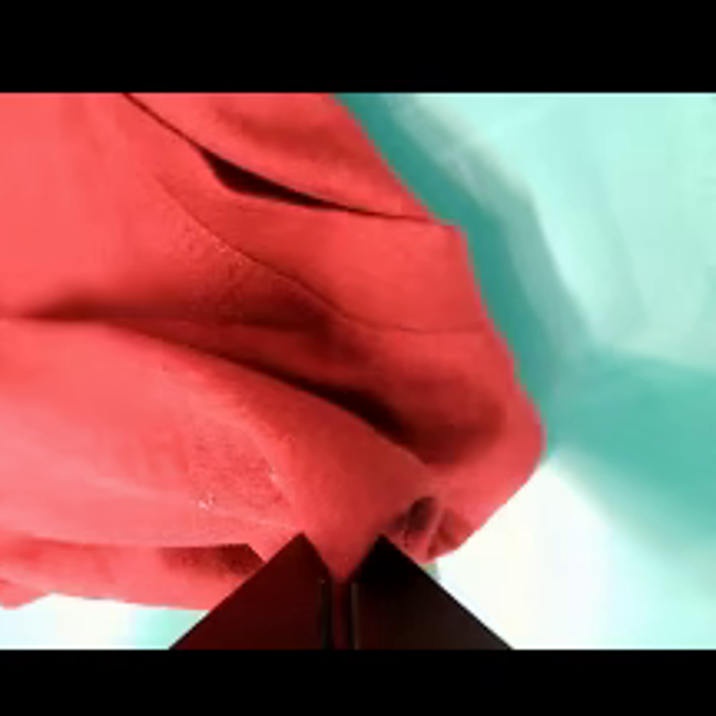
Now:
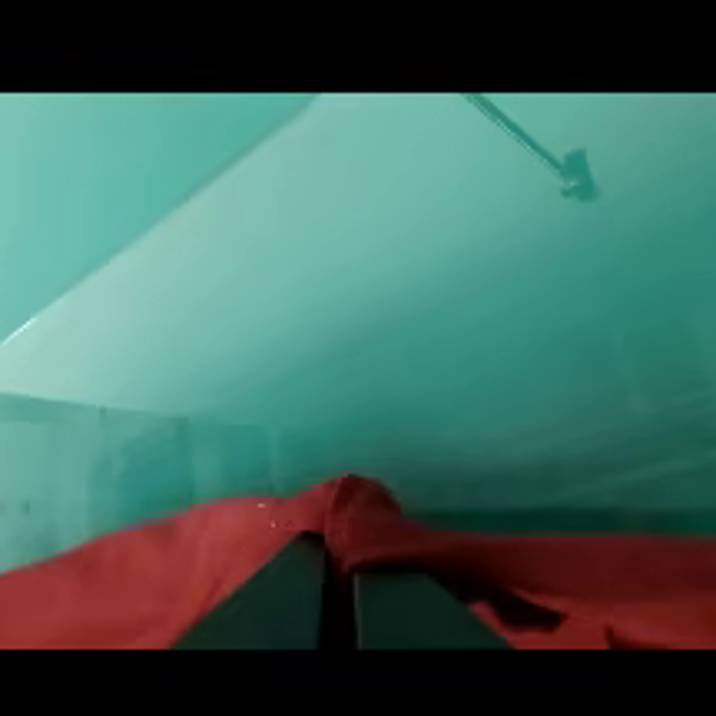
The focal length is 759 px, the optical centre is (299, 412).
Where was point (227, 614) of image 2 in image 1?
on the gripper
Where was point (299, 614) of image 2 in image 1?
on the gripper
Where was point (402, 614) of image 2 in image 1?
on the gripper
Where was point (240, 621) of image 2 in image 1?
on the gripper
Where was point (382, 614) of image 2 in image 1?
on the gripper
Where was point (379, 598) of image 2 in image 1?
on the gripper
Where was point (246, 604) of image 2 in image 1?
on the gripper
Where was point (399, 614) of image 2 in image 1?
on the gripper
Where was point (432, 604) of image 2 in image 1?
on the gripper
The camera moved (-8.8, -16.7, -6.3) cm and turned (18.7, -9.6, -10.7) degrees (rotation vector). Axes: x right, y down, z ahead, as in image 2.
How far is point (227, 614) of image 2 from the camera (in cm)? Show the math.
Match in image 1: it moves with the camera, so can't triangulate
Depth ≈ 11.5 cm
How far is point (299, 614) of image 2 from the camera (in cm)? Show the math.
Match in image 1: it moves with the camera, so can't triangulate
Depth ≈ 11.5 cm
